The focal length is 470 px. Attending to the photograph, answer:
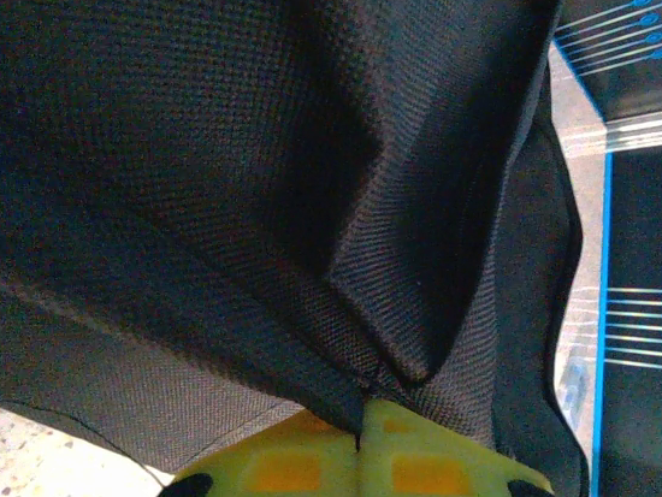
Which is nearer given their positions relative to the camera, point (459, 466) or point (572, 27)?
point (459, 466)

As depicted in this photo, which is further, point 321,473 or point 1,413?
point 1,413

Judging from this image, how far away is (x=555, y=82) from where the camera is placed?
1.757 feet

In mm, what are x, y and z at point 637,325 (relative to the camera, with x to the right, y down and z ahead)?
(462, 116, 679)

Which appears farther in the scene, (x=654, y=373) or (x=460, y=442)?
(x=654, y=373)

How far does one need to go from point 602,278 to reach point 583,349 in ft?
0.62

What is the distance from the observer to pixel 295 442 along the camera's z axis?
73 mm

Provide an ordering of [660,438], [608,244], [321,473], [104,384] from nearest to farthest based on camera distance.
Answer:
[321,473], [104,384], [660,438], [608,244]

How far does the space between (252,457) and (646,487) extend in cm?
79.0

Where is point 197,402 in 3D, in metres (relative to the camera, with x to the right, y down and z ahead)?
(-0.043, 0.050, 0.154)

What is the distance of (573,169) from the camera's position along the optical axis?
1.883 ft

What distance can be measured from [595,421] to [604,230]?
0.30 meters

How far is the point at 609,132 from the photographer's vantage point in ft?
2.42

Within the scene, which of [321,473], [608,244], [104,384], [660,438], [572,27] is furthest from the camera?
[608,244]

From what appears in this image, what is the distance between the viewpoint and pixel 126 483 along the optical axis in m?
0.18

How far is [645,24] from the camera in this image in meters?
0.52

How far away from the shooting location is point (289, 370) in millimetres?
75

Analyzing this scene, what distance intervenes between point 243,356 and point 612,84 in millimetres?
746

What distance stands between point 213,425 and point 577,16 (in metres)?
0.59

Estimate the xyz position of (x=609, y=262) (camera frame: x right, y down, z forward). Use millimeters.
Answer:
(445, 23, 723)

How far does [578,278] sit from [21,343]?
0.60m

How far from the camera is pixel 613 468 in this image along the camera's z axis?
2.179ft

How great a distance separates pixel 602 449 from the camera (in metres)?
0.68
